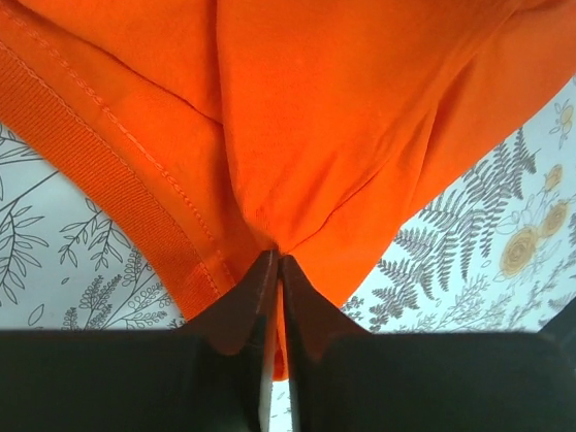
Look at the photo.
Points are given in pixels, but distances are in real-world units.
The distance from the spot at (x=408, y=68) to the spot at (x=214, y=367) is 16 cm.
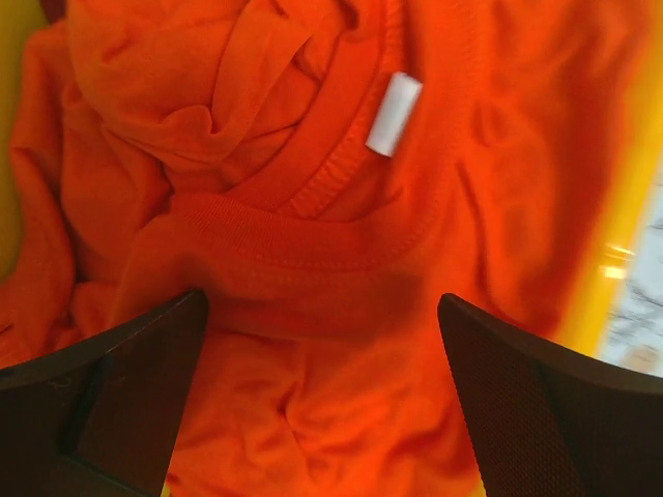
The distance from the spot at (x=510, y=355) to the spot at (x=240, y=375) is 9 cm.
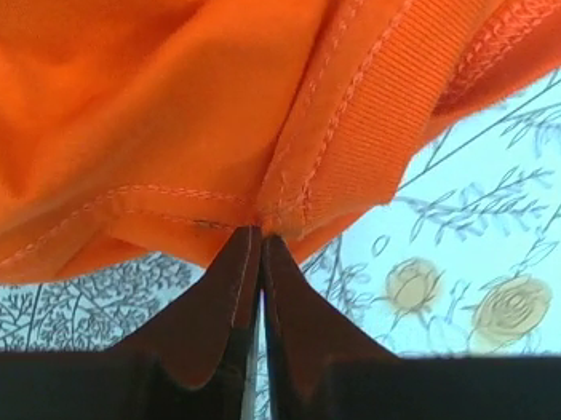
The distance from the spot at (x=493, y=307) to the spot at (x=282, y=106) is 11 cm.
